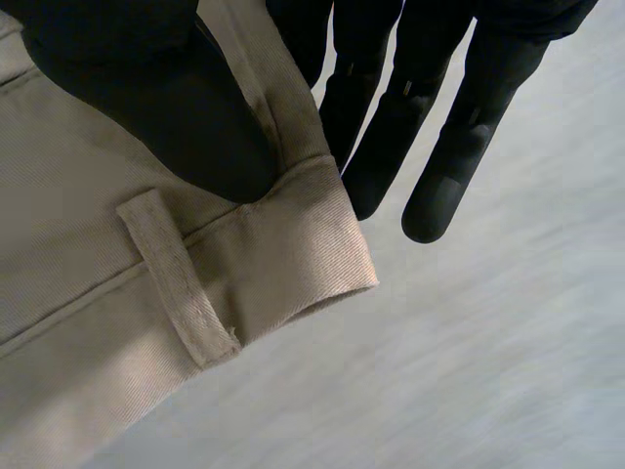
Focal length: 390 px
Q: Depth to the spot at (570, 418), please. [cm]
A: 57.8
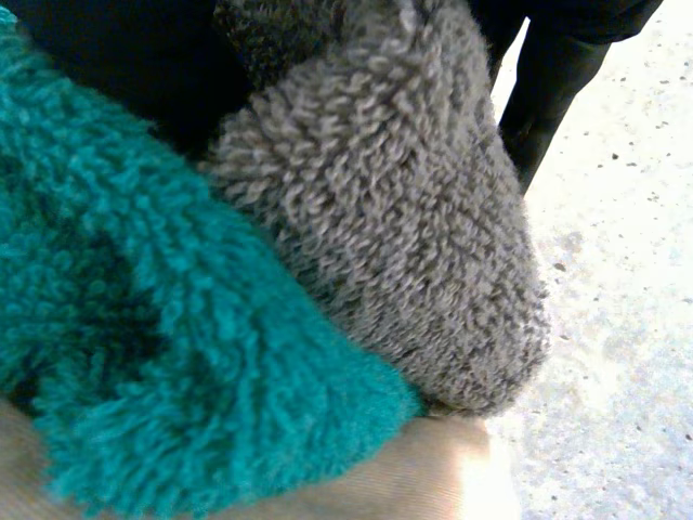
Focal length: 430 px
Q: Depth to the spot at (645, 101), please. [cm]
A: 48.6
